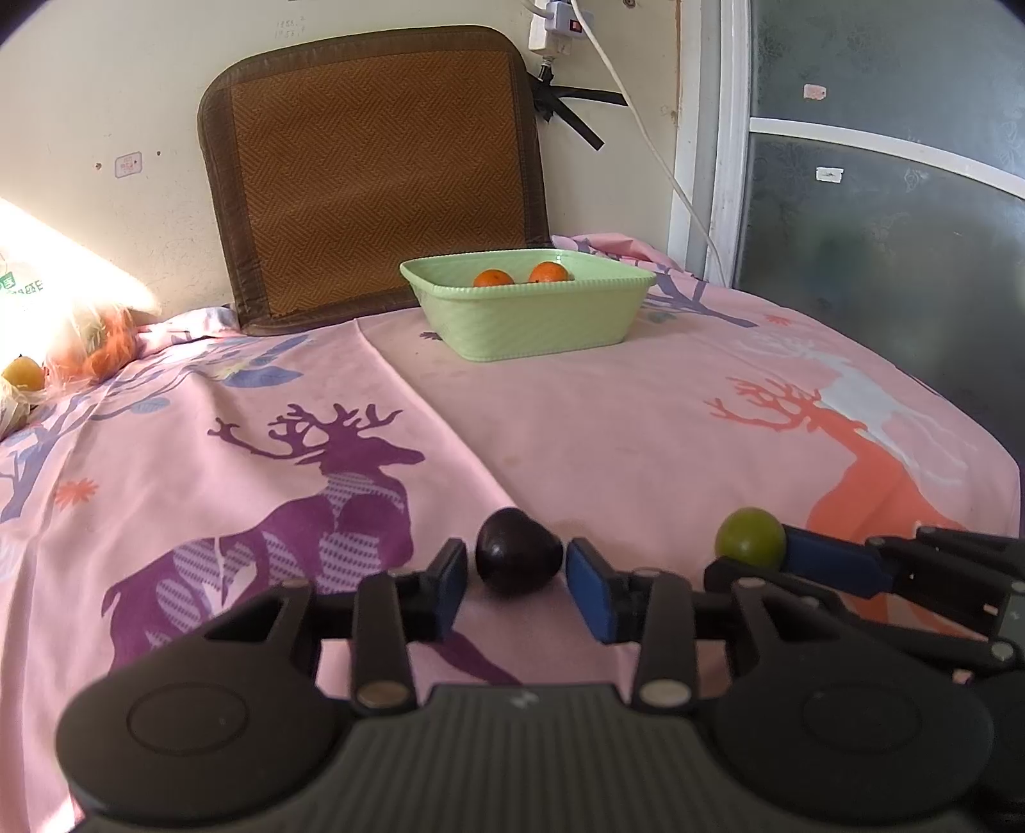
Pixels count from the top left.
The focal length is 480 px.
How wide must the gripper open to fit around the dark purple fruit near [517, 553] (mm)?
Best guess: 27 millimeters.
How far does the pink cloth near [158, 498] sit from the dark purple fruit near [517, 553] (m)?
Somewhere around 0.180 meters.
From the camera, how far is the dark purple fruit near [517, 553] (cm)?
About 14.6 centimeters from the camera.
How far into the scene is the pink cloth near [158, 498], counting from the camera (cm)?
It's about 18.2 centimeters away.
